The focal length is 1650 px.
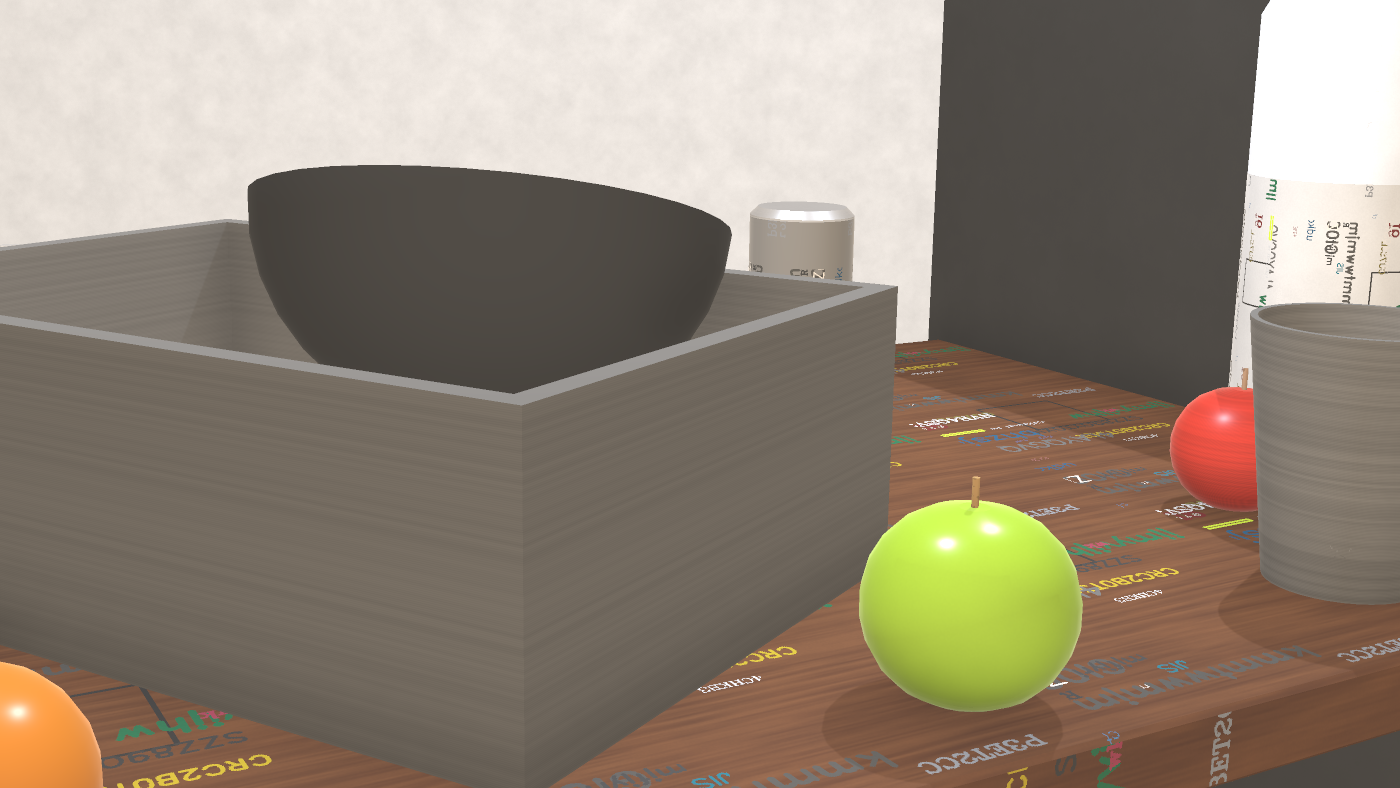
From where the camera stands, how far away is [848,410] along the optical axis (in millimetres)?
651

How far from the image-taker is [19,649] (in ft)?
1.949

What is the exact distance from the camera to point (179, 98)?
124.98 inches

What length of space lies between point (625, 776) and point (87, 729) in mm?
160

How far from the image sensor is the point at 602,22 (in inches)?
125.58

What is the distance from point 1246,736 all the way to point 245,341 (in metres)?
0.534

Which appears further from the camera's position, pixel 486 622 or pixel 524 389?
pixel 524 389

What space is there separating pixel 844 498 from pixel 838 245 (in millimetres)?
200

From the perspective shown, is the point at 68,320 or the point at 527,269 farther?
the point at 68,320

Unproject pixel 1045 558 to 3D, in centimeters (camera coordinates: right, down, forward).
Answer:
(11.1, 5.3, 53.3)

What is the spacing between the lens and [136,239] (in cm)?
80.1

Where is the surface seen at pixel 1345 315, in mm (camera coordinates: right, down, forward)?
(278, -34, 712)

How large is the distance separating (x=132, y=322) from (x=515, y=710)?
0.413 meters

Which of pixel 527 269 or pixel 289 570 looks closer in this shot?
pixel 289 570

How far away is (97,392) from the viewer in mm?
547

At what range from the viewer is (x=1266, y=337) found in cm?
66.3

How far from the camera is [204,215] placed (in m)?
3.226

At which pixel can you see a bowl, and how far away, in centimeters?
(479, 271), 56.6 centimeters
